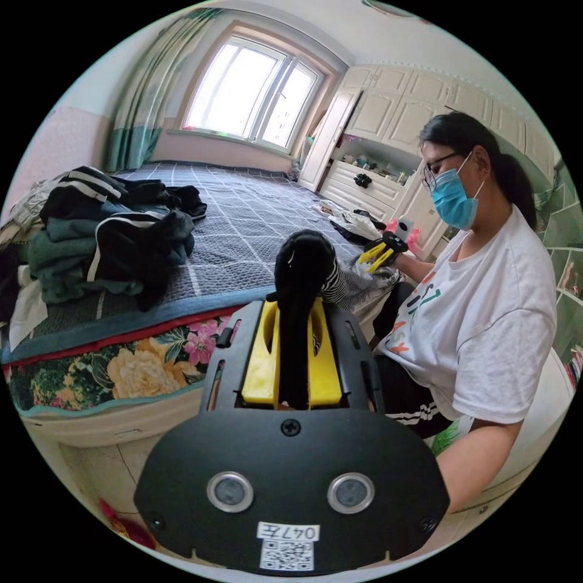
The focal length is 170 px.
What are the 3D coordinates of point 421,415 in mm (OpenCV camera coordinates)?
(259, 241, 236)

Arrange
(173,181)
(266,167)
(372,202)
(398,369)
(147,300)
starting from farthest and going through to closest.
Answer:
(266,167), (372,202), (173,181), (398,369), (147,300)

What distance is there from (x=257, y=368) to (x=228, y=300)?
198mm

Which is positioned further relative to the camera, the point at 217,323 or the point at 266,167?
the point at 266,167

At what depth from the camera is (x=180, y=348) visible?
0.585 ft

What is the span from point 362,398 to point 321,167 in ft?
6.494

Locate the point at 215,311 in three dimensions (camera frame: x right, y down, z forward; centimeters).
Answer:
(-11.1, 2.2, 22.9)

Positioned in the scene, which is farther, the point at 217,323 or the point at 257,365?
the point at 217,323

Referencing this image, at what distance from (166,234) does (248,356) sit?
228mm

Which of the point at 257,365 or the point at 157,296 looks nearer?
the point at 257,365

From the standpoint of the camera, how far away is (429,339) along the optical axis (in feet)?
0.855

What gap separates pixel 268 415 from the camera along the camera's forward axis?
50 millimetres

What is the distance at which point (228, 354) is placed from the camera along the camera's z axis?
0.076m

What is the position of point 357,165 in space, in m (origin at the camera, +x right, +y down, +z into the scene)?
(0.637, -1.289, 1.330)

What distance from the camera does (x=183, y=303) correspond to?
0.209m

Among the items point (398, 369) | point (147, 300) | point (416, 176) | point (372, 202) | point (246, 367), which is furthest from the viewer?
point (372, 202)

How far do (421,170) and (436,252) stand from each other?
0.658m

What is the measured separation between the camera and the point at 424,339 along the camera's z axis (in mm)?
271

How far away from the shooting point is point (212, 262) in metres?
0.306

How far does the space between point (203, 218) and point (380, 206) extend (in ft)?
4.520

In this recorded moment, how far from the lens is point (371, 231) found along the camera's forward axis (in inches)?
33.97

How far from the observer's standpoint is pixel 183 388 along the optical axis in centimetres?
17.1
